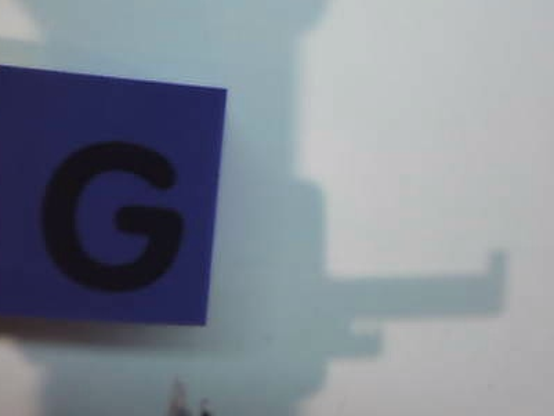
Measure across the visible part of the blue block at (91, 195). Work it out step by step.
Real span: about 5.4 cm
Endpoints: (81, 318), (102, 78)
Apparent span = sqrt((102 - 81)^2 + (318 - 78)^2) = 241 px
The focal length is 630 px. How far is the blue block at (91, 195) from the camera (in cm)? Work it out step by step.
Distance from the camera = focal length * real span / apparent span = 630 * 5.4 / 241 = 14.1 cm
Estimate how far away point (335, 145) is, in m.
0.197
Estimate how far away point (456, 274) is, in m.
0.204
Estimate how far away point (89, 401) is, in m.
0.197
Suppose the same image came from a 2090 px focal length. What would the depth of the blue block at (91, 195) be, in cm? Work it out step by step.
Distance from the camera = focal length * real span / apparent span = 2090 * 5.4 / 241 = 46.8 cm
